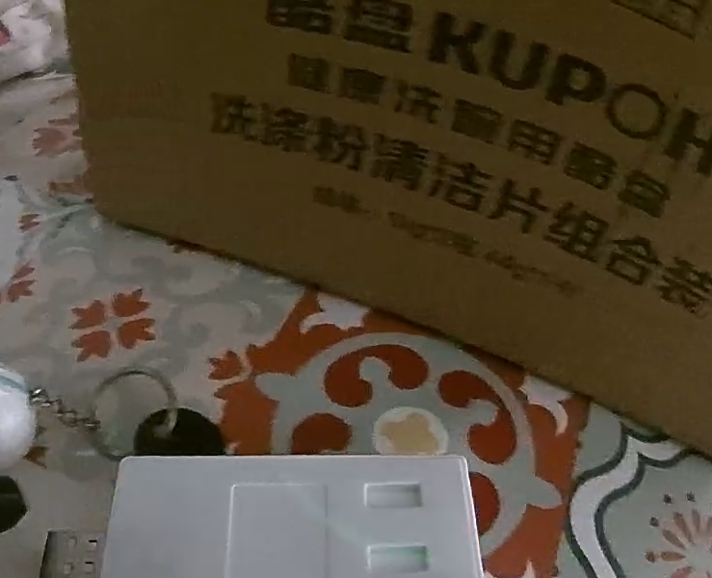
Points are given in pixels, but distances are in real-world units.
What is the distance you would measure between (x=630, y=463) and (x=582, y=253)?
0.212 feet

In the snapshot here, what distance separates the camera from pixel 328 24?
0.415 ft

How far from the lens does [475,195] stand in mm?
141

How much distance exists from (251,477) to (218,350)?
0.057 metres

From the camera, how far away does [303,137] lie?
149 mm

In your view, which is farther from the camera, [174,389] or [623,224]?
[174,389]

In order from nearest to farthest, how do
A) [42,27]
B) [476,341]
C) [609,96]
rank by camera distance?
1. [609,96]
2. [476,341]
3. [42,27]

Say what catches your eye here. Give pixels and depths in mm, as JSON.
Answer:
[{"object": "small metal USB plug", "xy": [70, 556], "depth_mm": 98}]

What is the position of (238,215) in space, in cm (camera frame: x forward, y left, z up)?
(17.4, 3.4, 2.3)

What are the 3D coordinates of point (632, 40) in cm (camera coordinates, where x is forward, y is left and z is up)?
(10.3, -5.5, 5.3)

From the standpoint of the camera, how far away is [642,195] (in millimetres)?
123

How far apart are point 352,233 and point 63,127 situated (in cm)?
17.8

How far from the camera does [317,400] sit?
155 mm

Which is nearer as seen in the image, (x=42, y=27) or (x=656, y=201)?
(x=656, y=201)

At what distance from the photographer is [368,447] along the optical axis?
14.6 centimetres

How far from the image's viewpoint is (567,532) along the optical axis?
13.6cm

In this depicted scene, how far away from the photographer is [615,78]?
0.110 metres

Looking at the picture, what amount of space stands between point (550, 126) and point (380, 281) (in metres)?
0.070
